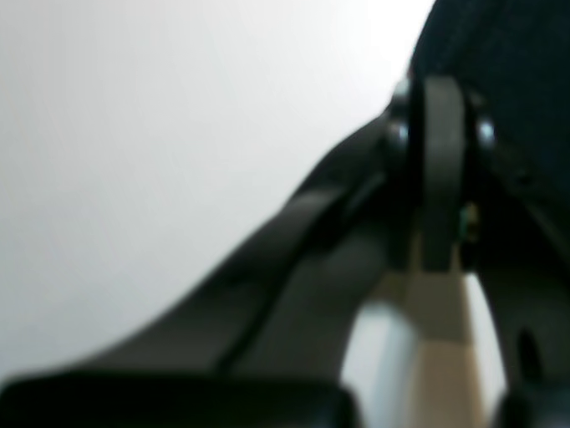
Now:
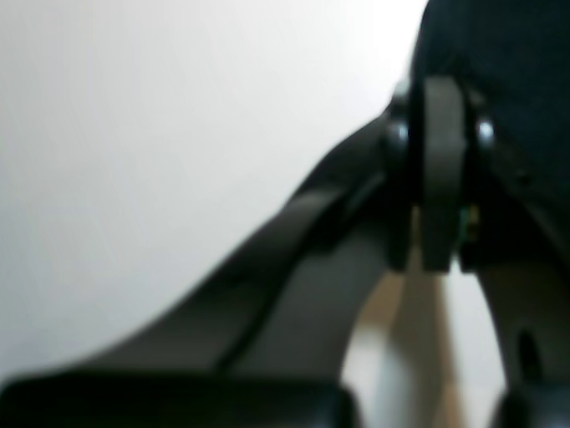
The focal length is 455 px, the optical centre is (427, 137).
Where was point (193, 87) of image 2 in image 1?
[185, 67]
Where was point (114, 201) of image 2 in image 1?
[87, 197]
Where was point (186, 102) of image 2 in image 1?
[176, 84]
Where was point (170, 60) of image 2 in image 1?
[159, 35]
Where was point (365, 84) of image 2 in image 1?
[385, 73]
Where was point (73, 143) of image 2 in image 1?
[41, 127]
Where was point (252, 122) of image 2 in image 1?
[253, 111]
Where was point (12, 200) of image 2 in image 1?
out of view
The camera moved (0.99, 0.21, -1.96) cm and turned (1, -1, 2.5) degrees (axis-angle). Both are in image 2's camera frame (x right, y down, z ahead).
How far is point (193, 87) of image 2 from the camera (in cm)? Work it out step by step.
Same point in image 1: (185, 67)
Lens distortion: small
Without the rotation = (185, 67) rotated by (-1, 1, -2.5) degrees = (193, 86)
Parallax in y = 86 - 87 = -1 px, too small to triangulate
Depth: about 14.6 cm
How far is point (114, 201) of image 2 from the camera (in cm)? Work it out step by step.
Same point in image 1: (87, 197)
Lens distortion: small
Without the rotation = (87, 197) rotated by (-1, 1, -2.5) degrees = (101, 219)
Parallax in y = 219 - 201 = 18 px
Pixels from centre = 219 - 137 = 82 px
Depth = (focal length * move down - pixels from centre * move ahead) / parallax = (455 * 0.21 - 82 * (-1.96)) / 18 = (95.55 - (-160.72)) / 18 = 256.27 / 18 = 14.2 cm
